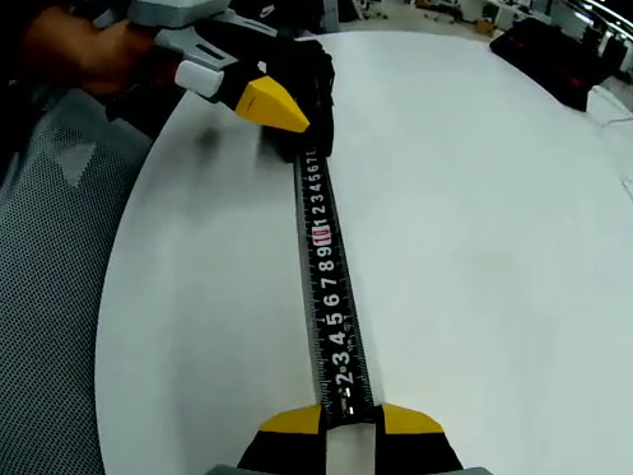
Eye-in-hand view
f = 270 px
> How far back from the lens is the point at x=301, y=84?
Around 18.7 cm
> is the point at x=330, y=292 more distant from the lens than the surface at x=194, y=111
No
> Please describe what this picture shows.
A gripper holds the end of a tape measure that is stretched across a white table towards another gripping device with yellow parts, with an office-like room in the background.
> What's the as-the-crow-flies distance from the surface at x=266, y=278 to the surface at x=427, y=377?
Around 10.9 cm
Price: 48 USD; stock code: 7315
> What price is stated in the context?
The stated price is 48 USD.
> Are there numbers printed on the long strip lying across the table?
Yes, there are.
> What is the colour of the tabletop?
The tabletop is white.
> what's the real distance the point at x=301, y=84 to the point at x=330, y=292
Around 15.9 cm
